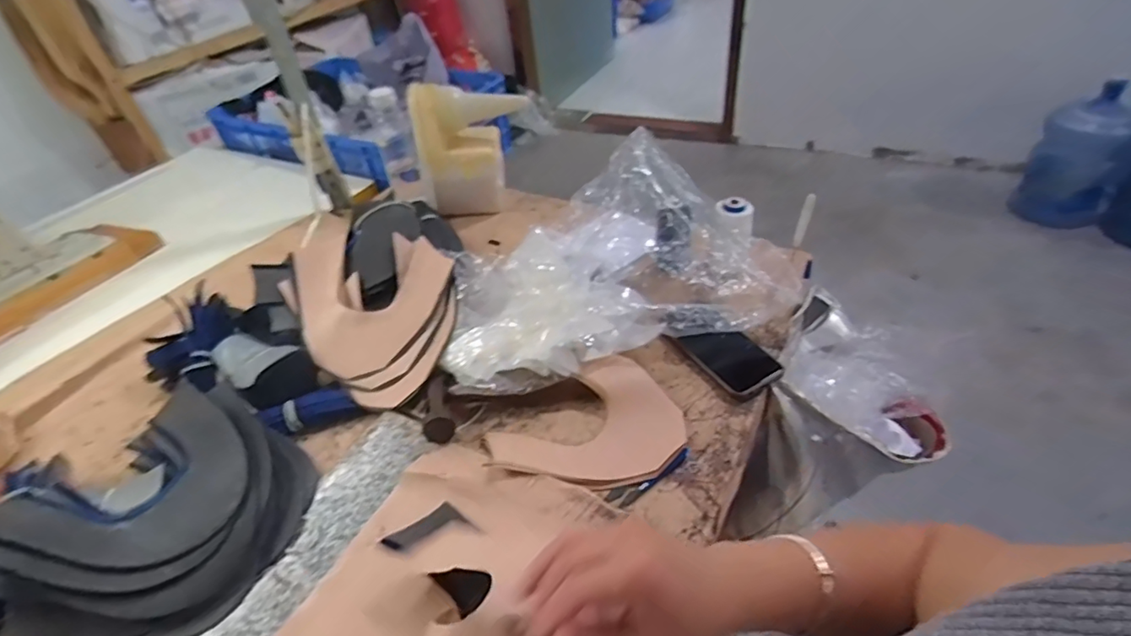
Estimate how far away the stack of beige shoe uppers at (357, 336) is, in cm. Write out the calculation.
Edges: (396, 235), (395, 408)
Physical span ≈ 22.2 cm
Apparent span = √((396 − 395)² + (408 − 235)²) = 173 px
Focal length ≈ 550 px
Depth = focal length × physical span / apparent span = 550 × 22.2 / 173 = 70.6 cm
